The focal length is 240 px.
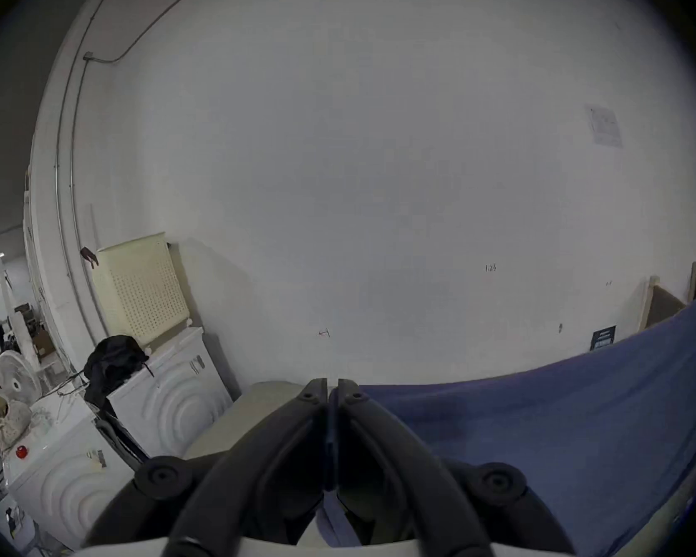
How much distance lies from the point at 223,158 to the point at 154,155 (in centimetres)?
53.4

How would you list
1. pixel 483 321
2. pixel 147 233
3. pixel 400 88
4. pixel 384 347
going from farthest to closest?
pixel 147 233 → pixel 384 347 → pixel 483 321 → pixel 400 88

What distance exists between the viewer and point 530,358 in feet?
2.445

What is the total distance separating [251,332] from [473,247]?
97.5 centimetres

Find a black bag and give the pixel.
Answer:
(113,360)

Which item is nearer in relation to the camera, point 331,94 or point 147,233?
point 331,94

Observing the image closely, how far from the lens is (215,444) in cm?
65.6

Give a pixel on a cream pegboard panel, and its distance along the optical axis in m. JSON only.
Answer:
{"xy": [139, 286], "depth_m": 0.739}

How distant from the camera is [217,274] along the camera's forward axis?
0.968 metres

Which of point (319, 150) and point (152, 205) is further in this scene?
point (152, 205)

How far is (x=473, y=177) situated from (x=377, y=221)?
344 mm

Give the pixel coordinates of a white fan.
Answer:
(17, 377)

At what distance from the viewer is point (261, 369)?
1080 millimetres

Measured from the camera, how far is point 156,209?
3.111 feet

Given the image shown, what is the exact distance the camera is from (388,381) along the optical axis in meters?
0.918

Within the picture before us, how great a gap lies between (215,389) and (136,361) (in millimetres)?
436

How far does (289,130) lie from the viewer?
0.706 meters

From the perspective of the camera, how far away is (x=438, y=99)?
57.8cm

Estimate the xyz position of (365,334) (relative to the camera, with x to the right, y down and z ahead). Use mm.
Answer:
(68, 212, 879)

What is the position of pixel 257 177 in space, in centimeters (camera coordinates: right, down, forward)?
(-33.3, -37.8, 78.7)
